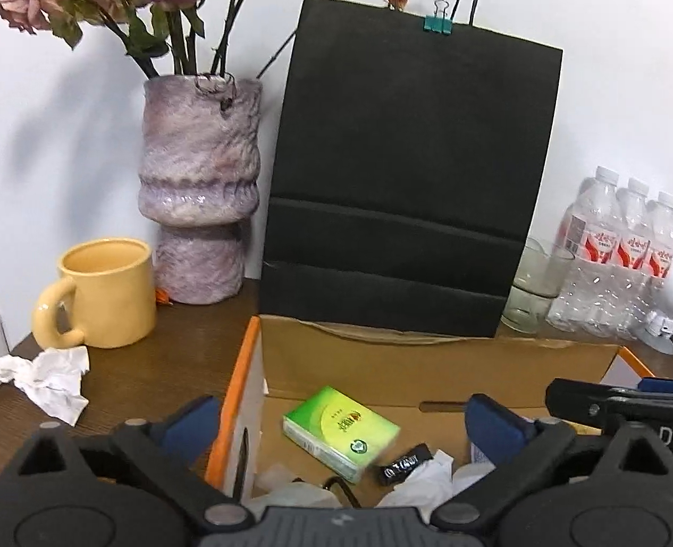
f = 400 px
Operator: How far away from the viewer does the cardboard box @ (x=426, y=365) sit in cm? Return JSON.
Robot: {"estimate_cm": 29.3}
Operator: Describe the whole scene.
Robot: An open box with a few small items inside sits on a brown surface against a pale wall, with the gripper at the bottom of the view. Behind it stands a large paper bag, with a textured vase of flowers and a mug to the left. Clear plastic bottles and a drinking glass are to the right.
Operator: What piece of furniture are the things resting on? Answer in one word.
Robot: Table
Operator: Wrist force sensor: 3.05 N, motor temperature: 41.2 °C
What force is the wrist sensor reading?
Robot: It reads 3.05 N.
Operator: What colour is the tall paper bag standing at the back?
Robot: The tall paper bag is black.
